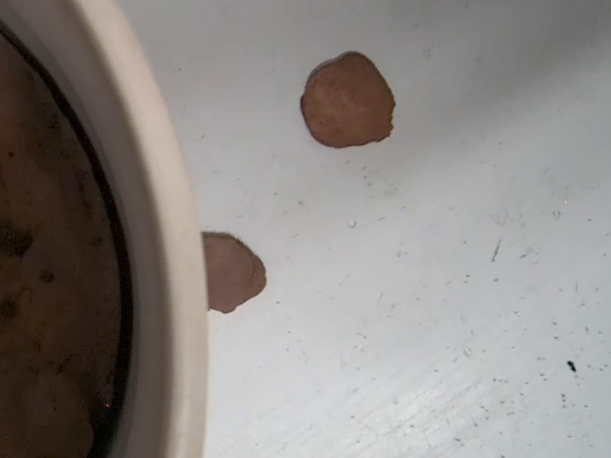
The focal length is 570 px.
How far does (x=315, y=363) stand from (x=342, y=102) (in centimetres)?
11.0

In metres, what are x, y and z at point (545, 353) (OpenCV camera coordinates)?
(0.101, 0.055, 0.309)

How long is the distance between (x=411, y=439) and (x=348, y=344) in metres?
0.05

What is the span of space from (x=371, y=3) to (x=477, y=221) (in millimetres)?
104

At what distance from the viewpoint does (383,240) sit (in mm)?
286

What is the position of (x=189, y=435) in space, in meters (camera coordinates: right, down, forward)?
(-0.018, 0.031, 0.090)

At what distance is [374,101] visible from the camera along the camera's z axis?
0.939 ft

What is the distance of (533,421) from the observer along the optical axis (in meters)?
0.30

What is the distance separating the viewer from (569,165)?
0.32m

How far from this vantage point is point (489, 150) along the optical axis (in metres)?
0.31

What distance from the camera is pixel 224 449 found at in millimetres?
254

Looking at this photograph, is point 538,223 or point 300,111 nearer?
point 300,111

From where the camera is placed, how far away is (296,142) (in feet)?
0.90

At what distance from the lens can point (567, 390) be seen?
31.2 cm

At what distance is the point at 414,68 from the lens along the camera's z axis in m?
0.30

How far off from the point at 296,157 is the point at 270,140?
0.01 m

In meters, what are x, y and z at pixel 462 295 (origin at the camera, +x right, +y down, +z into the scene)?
(0.064, 0.029, 0.297)

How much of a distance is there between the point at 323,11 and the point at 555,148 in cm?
12.1

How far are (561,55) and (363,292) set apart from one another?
0.14 metres
